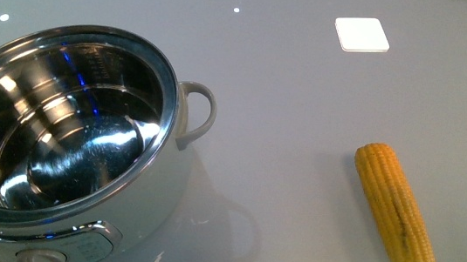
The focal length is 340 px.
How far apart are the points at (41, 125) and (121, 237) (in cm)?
19.5
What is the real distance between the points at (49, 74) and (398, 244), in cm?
39.9
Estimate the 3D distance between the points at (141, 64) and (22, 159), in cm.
18.4
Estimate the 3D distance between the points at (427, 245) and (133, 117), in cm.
35.8
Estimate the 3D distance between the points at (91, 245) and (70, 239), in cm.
2.5
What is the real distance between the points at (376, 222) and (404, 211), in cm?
3.2
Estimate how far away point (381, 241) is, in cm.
37.7
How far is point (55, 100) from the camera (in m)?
0.44
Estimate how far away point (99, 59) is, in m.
0.43
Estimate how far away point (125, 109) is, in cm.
45.0
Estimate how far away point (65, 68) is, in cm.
36.4
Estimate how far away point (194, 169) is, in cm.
43.0
